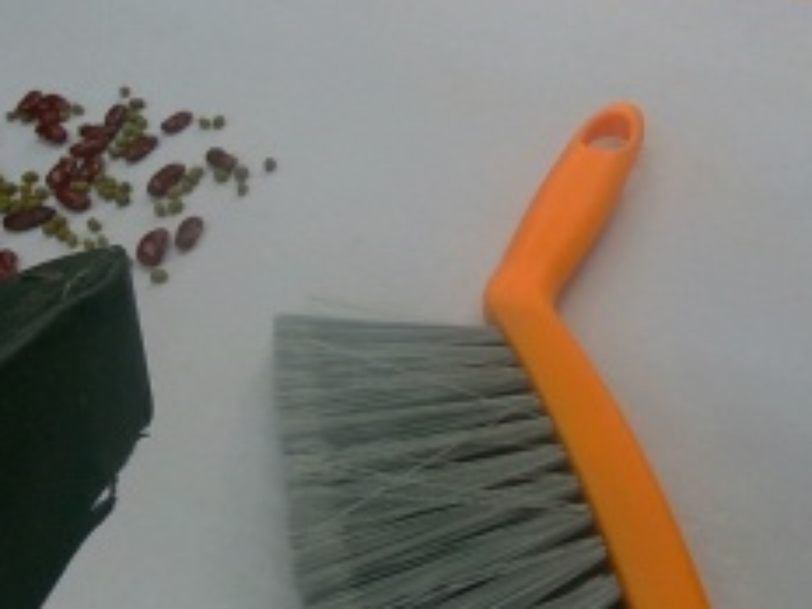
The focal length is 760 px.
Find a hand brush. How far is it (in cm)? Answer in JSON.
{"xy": [498, 575], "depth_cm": 16.2}
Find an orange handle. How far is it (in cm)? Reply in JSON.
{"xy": [575, 197], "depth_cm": 24.0}
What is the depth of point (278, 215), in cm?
26.2
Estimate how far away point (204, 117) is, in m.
0.31
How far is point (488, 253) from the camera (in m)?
0.24
